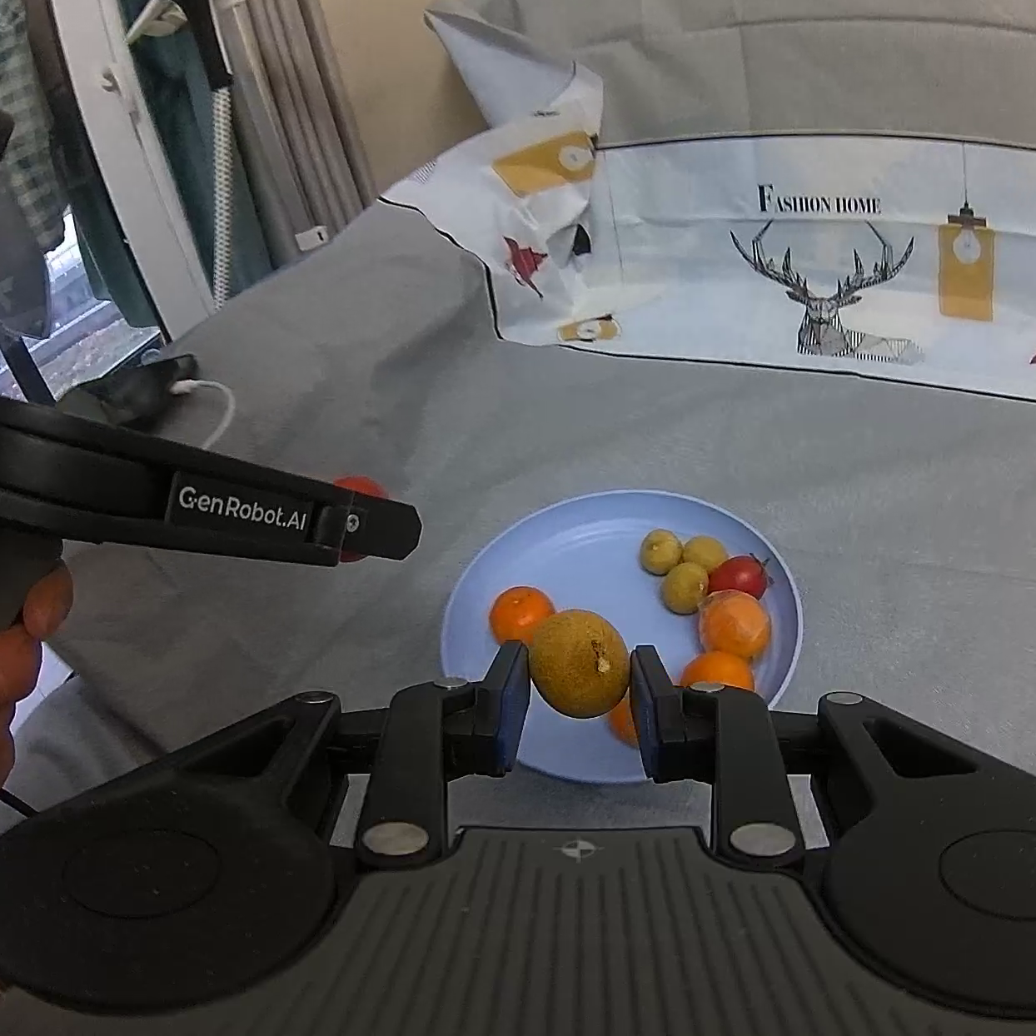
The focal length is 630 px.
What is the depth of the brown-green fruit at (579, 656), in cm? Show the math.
Physical span ≈ 2.3 cm
Edges: (579, 610), (579, 718)
Span in pixels = 718 - 610 = 108 px
Depth = focal length × physical span / span in pixels = 630 × 2.3 / 108 = 13.4 cm
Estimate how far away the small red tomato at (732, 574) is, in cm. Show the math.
Physical span ≈ 3.1 cm
Edges: (711, 573), (767, 577)
Span in pixels = √((767 - 711)² + (577 - 573)²) = 56 px
Depth = focal length × physical span / span in pixels = 630 × 3.1 / 56 = 34.9 cm
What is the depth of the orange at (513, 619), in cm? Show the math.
Physical span ≈ 3.6 cm
Edges: (497, 640), (538, 589)
Span in pixels = √((538 - 497)² + (640 - 589)²) = 65 px
Depth = focal length × physical span / span in pixels = 630 × 3.6 / 65 = 34.9 cm
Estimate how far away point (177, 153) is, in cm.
73.1
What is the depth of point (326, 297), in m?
0.44
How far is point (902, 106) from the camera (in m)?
0.44
